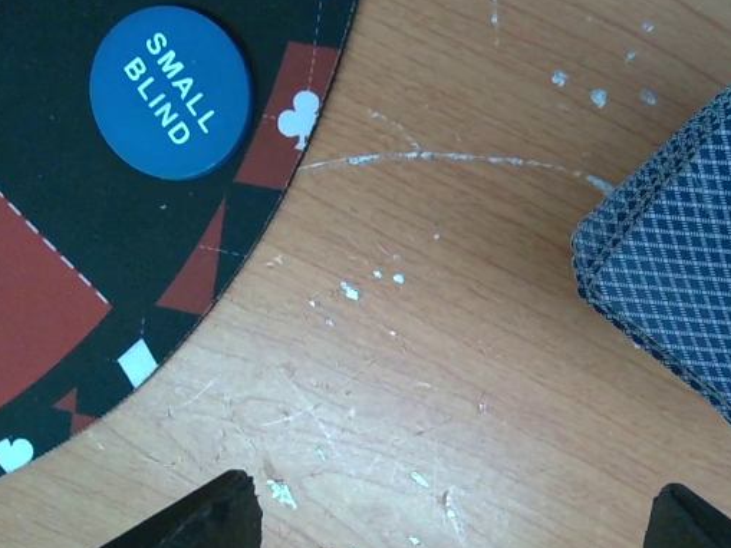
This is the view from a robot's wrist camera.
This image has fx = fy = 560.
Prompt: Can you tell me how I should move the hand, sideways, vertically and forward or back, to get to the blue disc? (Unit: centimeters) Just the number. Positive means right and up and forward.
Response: [-8.4, 5.1, 10.1]

